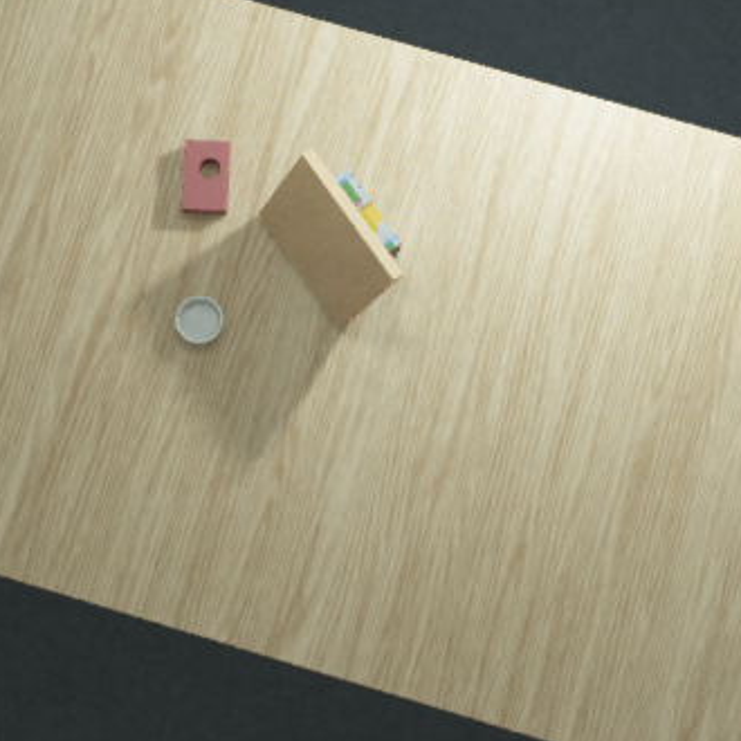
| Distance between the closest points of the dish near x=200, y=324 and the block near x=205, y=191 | 10.0 cm |
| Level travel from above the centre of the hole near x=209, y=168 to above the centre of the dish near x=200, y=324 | 17.6 cm |
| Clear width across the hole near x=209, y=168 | 2.6 cm |
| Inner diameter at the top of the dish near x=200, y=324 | 4.9 cm |
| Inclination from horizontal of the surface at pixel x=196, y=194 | 0 deg |
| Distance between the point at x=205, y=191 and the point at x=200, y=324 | 15.4 cm |
